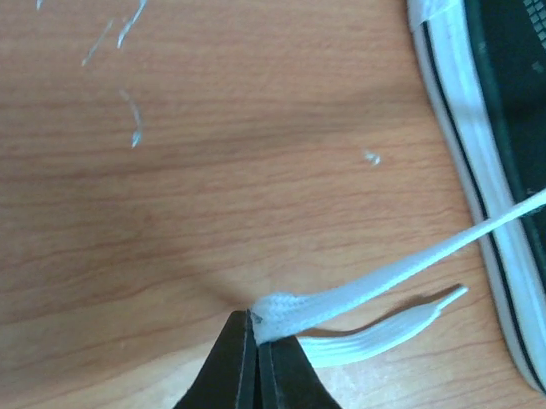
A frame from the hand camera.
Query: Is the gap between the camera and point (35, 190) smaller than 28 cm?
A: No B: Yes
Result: B
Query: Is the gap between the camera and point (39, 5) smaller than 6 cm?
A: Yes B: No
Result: B
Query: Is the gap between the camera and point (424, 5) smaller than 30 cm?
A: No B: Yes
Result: B
